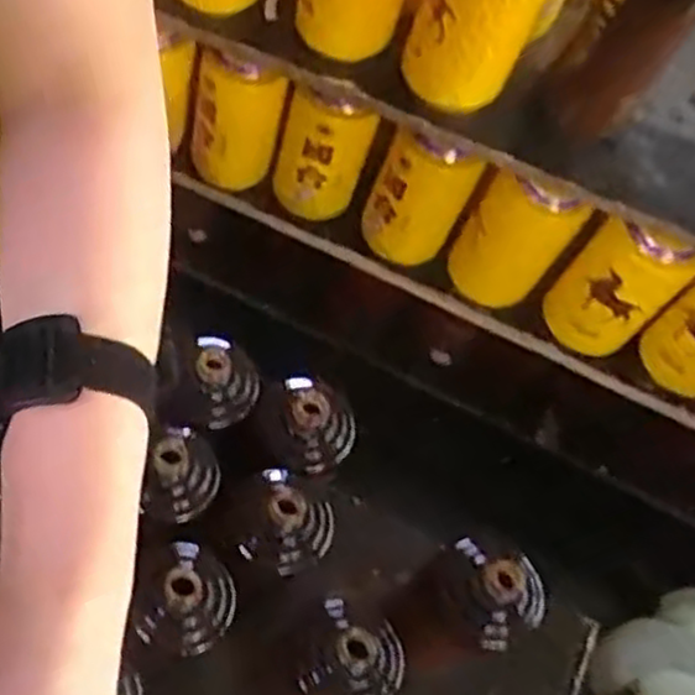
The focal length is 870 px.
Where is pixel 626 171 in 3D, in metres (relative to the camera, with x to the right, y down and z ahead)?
(0.238, -0.156, 0.865)

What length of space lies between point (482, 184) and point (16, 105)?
0.617 meters

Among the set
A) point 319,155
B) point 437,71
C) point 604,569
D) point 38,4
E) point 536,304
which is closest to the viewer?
point 38,4

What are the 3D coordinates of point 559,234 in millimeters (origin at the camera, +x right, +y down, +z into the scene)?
(193, -107, 910)

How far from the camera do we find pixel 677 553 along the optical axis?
1207 millimetres

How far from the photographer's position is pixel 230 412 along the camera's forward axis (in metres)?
0.697

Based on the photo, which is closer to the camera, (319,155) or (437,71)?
(437,71)

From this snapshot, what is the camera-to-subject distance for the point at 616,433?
111.9 cm

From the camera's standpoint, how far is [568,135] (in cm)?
84.1

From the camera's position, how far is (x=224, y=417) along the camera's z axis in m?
0.702

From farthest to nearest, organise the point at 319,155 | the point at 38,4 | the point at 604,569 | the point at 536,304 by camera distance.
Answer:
the point at 604,569 → the point at 536,304 → the point at 319,155 → the point at 38,4

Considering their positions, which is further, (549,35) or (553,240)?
(553,240)

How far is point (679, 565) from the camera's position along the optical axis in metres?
1.207

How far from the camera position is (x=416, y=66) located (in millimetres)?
807

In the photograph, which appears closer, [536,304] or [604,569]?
[536,304]

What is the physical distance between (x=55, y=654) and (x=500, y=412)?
927 millimetres

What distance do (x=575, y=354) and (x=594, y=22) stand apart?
34.9cm

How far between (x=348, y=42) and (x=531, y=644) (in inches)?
21.37

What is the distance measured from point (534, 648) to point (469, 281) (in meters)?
0.406

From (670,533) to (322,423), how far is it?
2.267 ft

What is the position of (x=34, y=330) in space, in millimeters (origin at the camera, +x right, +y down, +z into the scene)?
(-116, -6, 306)

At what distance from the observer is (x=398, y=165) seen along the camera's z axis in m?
0.889

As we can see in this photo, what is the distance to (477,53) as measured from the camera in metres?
0.757
